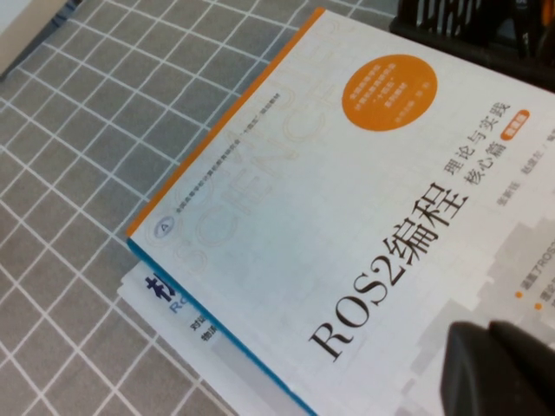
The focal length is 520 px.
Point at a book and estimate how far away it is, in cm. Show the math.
Pixel: (365, 207)
Endpoints: (264, 370), (518, 81)
Size in pixels = √((518 − 264)² + (370 − 81)²) = 385 px
Real size ≈ 19.0 cm
Depth = focal length × real size / size in pixels = 520 × 19.0 / 385 = 25.7 cm
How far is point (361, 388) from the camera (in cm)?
22.7
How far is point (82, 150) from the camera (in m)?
0.466
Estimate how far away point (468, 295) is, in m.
0.229
